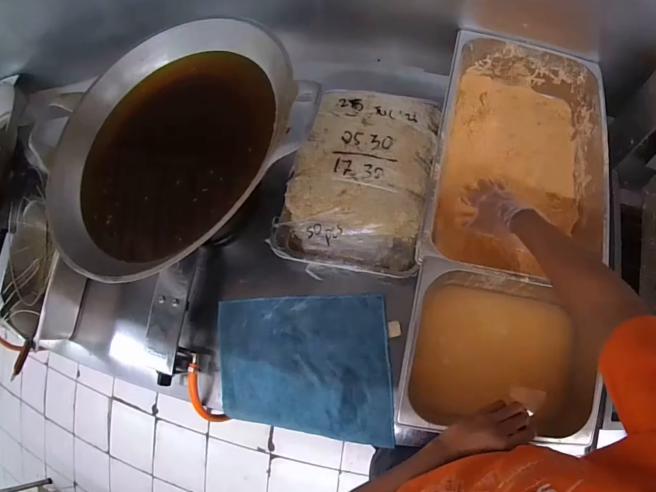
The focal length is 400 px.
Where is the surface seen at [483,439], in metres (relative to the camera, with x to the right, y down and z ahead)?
(0.202, 0.265, 0.460)

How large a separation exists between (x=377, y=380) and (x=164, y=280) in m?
0.467

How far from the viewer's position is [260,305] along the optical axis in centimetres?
76.4

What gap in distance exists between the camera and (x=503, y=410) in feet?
1.578

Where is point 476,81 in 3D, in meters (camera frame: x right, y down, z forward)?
(0.322, -0.394, 0.816)

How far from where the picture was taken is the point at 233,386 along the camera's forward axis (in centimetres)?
73.5

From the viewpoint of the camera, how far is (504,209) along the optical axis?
1.998 feet

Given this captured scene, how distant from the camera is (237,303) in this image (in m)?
0.780

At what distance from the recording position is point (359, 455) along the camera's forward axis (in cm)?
140.2

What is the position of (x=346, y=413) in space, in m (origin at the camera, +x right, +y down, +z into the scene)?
(0.024, 0.305, 0.681)

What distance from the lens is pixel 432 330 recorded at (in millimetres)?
657

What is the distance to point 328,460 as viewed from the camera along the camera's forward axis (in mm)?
1428

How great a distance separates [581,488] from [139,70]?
972mm

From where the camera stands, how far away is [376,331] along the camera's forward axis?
712 millimetres

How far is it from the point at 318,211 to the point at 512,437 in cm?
50.9

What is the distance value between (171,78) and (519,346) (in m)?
0.848
